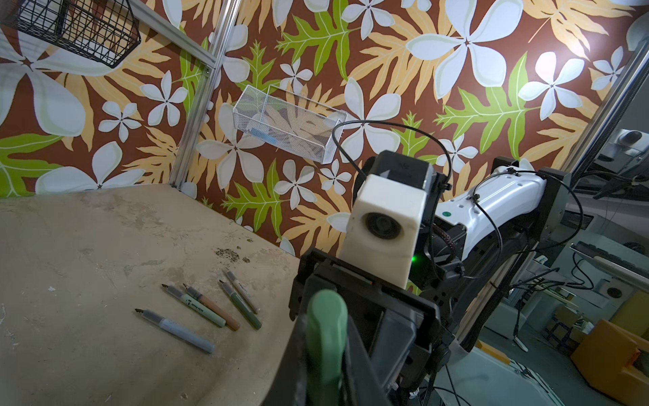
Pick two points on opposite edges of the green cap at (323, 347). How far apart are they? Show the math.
Actual size ≈ 1.0 cm
Edge pixels: (306, 347), (344, 348)
Apparent size = sqrt((344 - 306)^2 + (348 - 347)^2) = 38 px
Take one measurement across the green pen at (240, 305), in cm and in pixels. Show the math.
Actual size ≈ 12.1 cm
Edge pixels: (220, 279), (259, 328)
Apparent size = sqrt((259 - 220)^2 + (328 - 279)^2) = 63 px
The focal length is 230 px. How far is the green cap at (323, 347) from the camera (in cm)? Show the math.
Distance from the camera = focal length * actual size / apparent size = 230 * 1.0 / 38 = 6.1 cm
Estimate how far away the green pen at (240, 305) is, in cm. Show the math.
Distance from the camera = focal length * actual size / apparent size = 230 * 12.1 / 63 = 44.2 cm
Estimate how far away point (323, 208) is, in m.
0.72
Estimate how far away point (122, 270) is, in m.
0.37
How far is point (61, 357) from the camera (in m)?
0.24
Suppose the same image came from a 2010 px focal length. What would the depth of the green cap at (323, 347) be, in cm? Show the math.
Distance from the camera = focal length * actual size / apparent size = 2010 * 1.0 / 38 = 52.9 cm
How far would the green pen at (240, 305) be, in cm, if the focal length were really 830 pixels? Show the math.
Distance from the camera = focal length * actual size / apparent size = 830 * 12.1 / 63 = 159.4 cm
